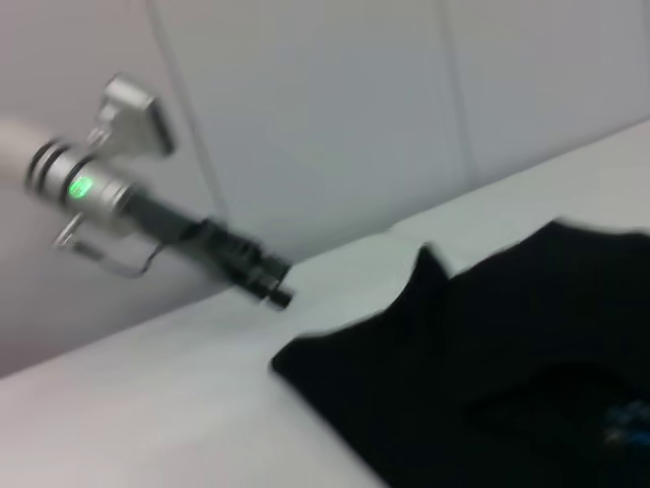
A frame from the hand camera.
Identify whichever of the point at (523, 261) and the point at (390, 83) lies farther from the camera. the point at (390, 83)
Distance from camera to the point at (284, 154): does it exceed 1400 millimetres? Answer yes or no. no
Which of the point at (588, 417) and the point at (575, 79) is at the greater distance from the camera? the point at (575, 79)
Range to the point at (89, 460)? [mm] approximately 498 millimetres
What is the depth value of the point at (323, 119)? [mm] approximately 842 millimetres
